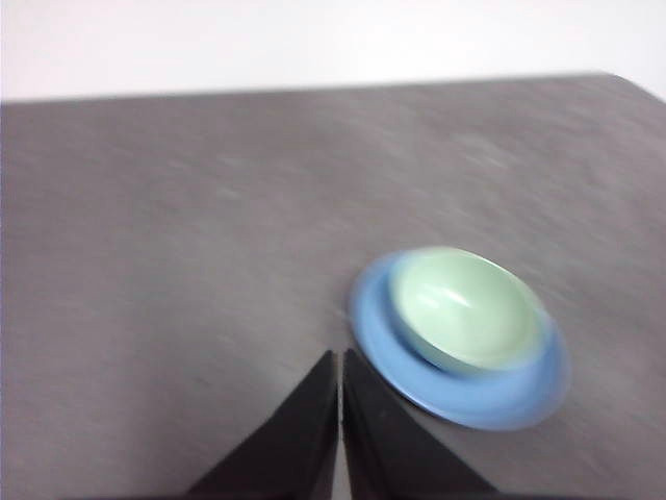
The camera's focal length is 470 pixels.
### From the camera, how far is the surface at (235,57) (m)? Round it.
approx. 0.77 m

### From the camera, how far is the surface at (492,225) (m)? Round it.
approx. 0.64 m

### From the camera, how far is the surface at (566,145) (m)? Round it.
approx. 0.83 m

